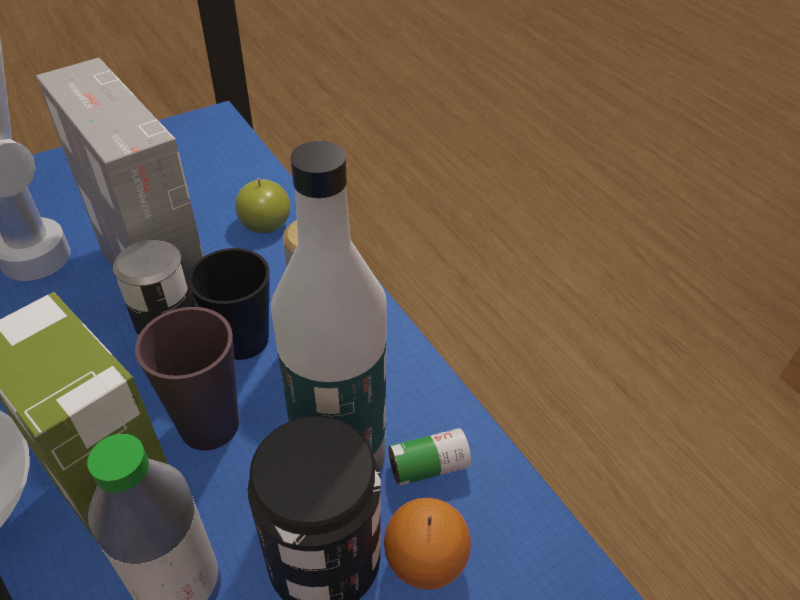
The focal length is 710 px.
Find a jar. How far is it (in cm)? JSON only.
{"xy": [317, 509], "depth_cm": 42.4}
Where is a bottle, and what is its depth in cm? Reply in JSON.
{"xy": [330, 307], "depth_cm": 43.4}
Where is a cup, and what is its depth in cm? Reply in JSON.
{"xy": [234, 283], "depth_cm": 67.3}
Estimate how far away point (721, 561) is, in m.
1.444
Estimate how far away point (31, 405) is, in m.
0.416
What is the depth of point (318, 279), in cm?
42.7
